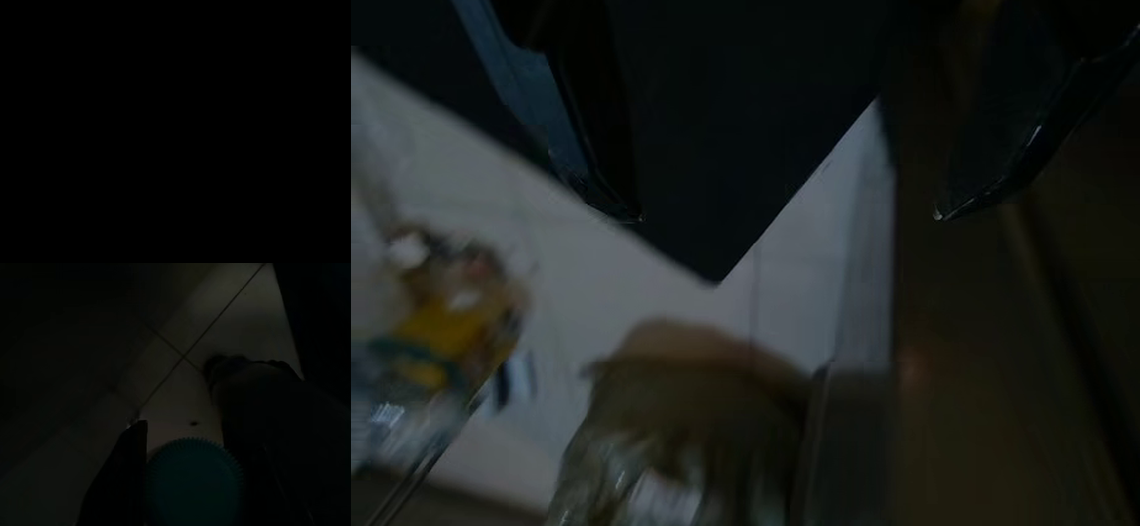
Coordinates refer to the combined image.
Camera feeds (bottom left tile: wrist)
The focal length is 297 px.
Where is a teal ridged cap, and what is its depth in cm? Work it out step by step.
Position in the image: (194, 494)
Edge pixels: (144, 494), (242, 498)
Span in pixels = √((242 − 144)² + (498 − 494)²) = 98 px
True span ≈ 2.6 cm
Distance from the camera = focal length × true span ÷ span in pixels = 297 × 2.6 ÷ 98 = 7.9 cm
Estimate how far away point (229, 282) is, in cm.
58.9
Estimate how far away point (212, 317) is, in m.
0.605
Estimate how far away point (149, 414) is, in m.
0.647
